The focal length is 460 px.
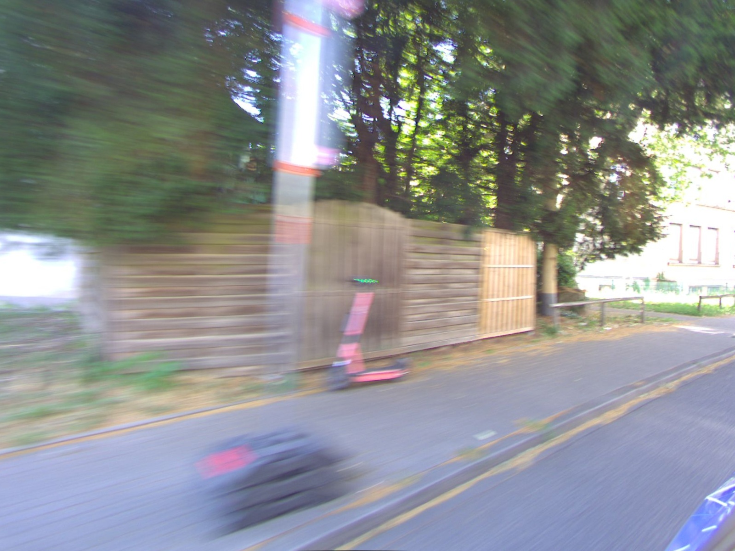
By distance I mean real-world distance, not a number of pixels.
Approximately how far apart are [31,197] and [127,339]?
1.70 meters

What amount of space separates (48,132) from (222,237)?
1759 mm

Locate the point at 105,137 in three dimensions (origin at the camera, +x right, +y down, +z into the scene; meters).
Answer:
(-2.05, -1.04, 3.51)

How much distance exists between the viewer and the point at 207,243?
4.76m

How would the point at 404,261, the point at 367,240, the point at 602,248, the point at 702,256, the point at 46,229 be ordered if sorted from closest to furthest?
the point at 46,229 → the point at 367,240 → the point at 404,261 → the point at 602,248 → the point at 702,256

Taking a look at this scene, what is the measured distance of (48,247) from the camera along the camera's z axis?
351 cm

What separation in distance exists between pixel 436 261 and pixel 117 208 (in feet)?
13.9

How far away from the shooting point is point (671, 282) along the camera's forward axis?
94.3 ft

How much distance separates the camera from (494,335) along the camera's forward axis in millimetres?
7826

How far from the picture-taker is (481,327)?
749 cm

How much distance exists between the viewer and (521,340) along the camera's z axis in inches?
320

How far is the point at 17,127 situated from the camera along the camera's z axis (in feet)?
11.2

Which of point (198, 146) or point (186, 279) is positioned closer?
point (198, 146)

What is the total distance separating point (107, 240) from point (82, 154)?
26.3 inches

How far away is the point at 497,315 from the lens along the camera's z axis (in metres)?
7.86

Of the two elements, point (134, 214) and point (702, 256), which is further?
point (702, 256)

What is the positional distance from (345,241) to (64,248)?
2934mm

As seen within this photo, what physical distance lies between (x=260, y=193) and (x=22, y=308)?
25.2 ft

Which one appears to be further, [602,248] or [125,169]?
[602,248]

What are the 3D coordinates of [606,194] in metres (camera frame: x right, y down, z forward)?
(5.37, -1.75, 10.39)

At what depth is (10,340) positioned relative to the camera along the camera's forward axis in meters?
5.79

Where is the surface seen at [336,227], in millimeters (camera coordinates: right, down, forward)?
(-377, -557, 5468)

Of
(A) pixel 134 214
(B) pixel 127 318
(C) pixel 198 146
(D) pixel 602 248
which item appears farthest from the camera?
(D) pixel 602 248
